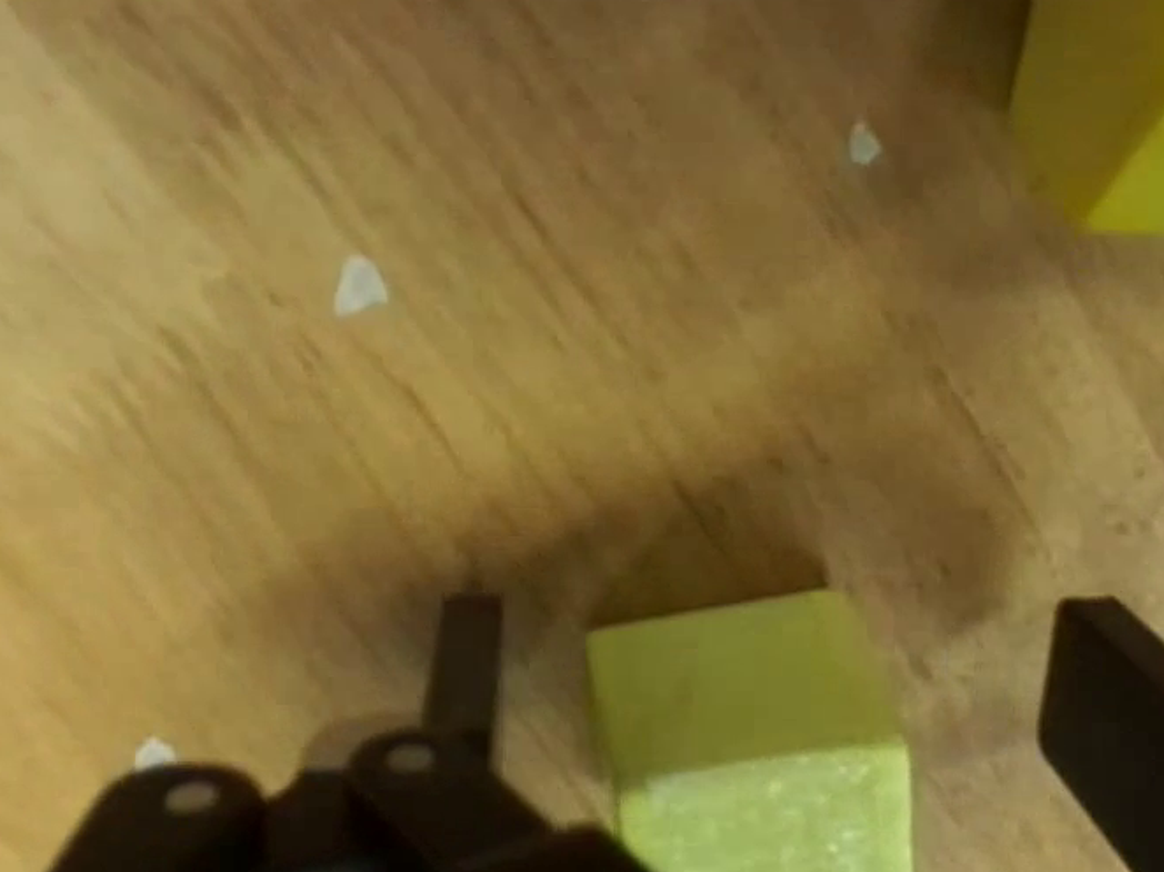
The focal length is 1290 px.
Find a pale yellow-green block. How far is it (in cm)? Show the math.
Pixel: (756, 755)
Opposite edges: (617, 802), (905, 750)
Apparent size = sqrt((905 - 617)^2 + (802 - 750)^2) = 293 px
Actual size ≈ 3.2 cm
Depth = focal length * actual size / apparent size = 1290 * 3.2 / 293 = 14.1 cm
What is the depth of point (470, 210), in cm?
14.2
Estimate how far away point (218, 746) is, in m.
0.171
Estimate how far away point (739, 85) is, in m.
0.139
